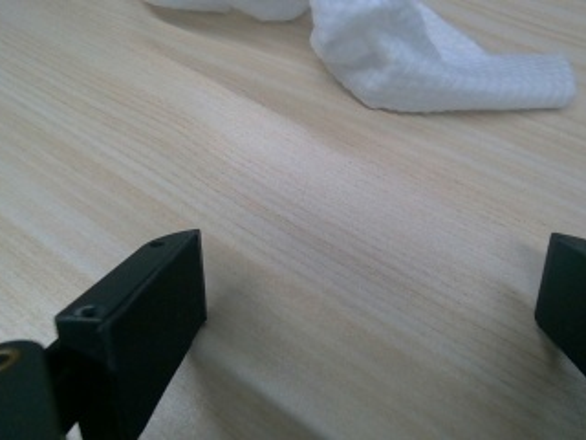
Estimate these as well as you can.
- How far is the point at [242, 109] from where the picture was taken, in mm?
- 135 millimeters.
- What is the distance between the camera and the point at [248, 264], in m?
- 0.108 meters.
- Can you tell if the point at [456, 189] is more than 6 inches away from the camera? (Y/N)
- N.
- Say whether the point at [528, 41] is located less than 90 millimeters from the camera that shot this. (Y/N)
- N.
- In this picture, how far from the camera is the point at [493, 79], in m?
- 0.119 meters.
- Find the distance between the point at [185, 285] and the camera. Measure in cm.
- 7.8 centimeters.
